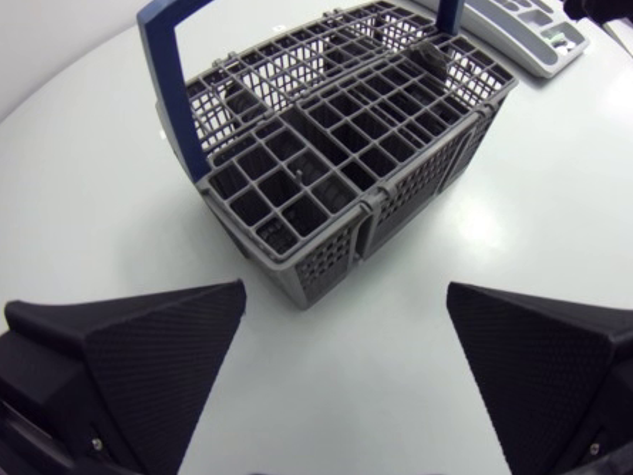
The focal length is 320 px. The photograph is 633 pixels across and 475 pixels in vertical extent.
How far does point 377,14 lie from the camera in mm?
214

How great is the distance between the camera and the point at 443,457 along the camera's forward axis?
192 mm

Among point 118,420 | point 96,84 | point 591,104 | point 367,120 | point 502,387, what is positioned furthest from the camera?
point 96,84

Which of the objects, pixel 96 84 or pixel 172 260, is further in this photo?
pixel 96 84

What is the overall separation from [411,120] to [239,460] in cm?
26.5

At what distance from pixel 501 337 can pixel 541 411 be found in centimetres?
2.3

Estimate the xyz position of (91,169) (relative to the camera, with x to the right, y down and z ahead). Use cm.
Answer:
(-27.4, -7.3, 31.5)

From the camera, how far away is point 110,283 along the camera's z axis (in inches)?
10.22

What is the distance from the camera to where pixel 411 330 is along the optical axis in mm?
235

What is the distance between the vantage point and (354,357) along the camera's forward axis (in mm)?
230

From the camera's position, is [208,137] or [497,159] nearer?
[208,137]

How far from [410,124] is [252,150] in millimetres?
88

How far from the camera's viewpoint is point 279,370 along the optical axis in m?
0.229

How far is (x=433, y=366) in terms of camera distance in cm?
22.3

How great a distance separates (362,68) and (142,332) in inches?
7.35

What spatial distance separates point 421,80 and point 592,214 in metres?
0.266

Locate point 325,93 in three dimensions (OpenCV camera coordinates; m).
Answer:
(0.004, -0.085, 0.176)

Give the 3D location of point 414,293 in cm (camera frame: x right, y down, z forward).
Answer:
(7.7, 4.6, 24.7)

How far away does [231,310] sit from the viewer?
0.331ft

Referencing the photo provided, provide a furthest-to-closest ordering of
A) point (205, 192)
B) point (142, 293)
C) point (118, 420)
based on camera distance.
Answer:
point (142, 293) → point (205, 192) → point (118, 420)

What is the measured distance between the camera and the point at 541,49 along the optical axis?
35.5 centimetres

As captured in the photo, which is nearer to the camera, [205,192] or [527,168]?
[205,192]

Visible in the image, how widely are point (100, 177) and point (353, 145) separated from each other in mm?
306
